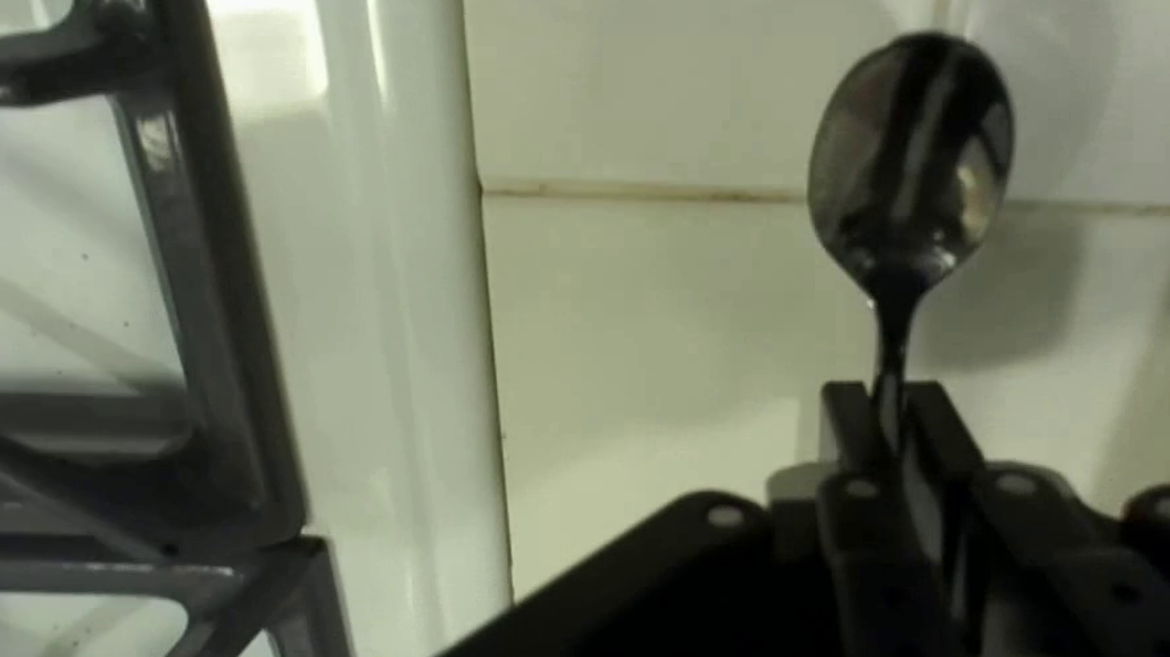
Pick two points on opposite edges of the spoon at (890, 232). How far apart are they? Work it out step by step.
True size ≈ 2.8 cm
Edges: (807, 199), (964, 263)
Size in the image = √((964 - 807)² + (263 - 199)²) = 170 px
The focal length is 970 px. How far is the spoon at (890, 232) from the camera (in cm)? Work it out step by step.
Distance = focal length · true size / size in the image = 970 · 2.8 / 170 = 16.0 cm
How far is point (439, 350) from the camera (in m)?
0.198
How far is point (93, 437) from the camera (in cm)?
24.2
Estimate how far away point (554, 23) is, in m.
0.163
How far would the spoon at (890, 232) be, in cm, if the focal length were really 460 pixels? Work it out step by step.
Distance = focal length · true size / size in the image = 460 · 2.8 / 170 = 7.6 cm
